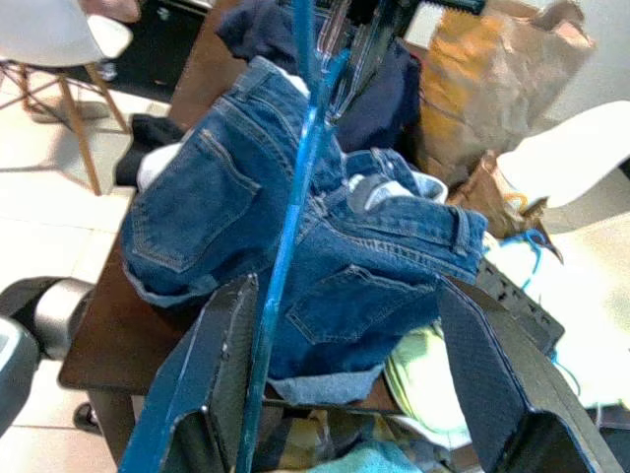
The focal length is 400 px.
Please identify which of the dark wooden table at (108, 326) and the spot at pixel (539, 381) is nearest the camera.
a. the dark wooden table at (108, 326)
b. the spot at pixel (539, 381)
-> b
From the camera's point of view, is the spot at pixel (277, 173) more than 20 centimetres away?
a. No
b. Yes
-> b
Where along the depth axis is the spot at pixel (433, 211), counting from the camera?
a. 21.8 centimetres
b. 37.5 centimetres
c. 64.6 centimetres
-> b
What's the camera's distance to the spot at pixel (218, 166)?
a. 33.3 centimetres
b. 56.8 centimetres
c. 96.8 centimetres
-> a
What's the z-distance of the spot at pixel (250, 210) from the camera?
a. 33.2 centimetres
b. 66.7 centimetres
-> a
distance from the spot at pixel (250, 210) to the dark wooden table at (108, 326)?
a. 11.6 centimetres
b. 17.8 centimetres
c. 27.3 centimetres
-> b
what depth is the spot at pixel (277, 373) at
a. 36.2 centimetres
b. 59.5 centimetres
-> a
